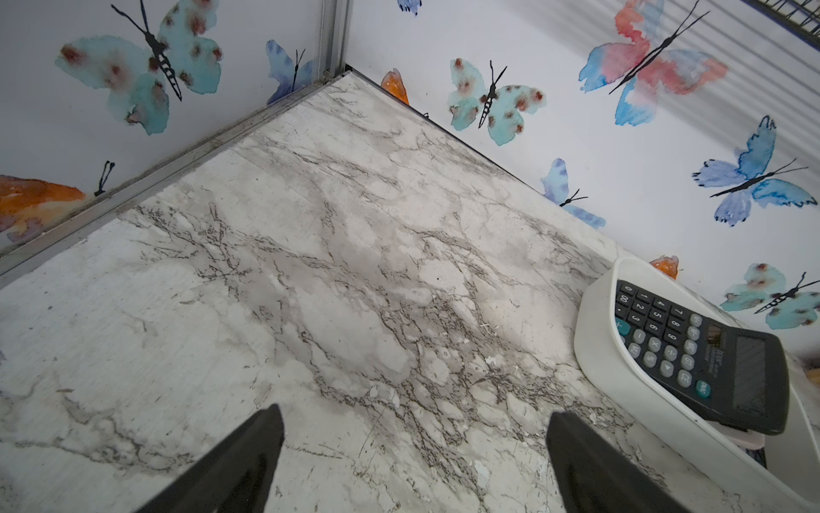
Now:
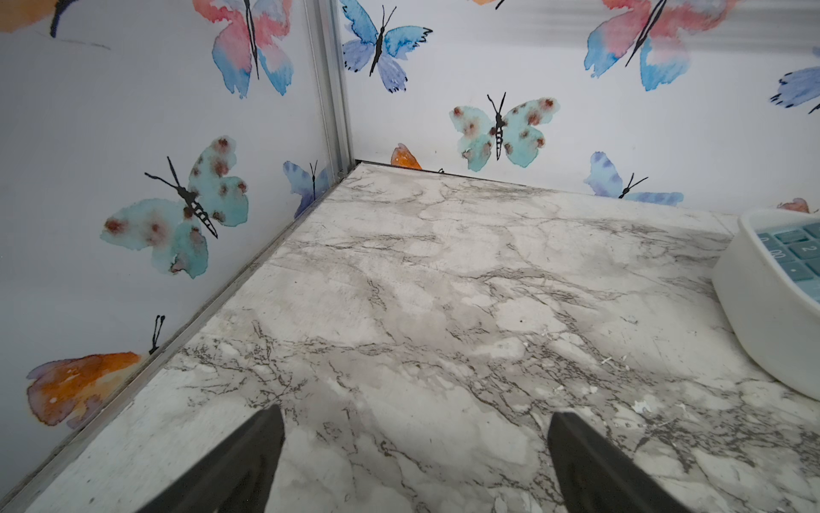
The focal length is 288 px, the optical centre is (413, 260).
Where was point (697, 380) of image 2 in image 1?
[534, 355]
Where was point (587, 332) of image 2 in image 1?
[481, 302]
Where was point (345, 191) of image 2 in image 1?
[326, 100]
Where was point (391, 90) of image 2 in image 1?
[402, 7]
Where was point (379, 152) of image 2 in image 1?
[373, 68]
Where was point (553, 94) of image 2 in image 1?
[545, 90]
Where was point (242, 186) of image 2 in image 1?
[217, 53]
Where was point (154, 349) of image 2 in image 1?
[99, 192]
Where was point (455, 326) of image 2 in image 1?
[386, 266]
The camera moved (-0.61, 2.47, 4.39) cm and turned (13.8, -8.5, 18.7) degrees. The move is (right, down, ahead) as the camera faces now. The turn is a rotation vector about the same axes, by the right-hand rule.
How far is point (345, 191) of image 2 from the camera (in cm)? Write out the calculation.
In image 1: (326, 100)
Lens distortion: small, but non-square pixels can throw off triangulation
Estimated depth ≈ 41.4 cm
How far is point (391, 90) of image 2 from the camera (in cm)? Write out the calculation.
In image 1: (402, 7)
Lens distortion: small, but non-square pixels can throw off triangulation
Estimated depth ≈ 44.9 cm
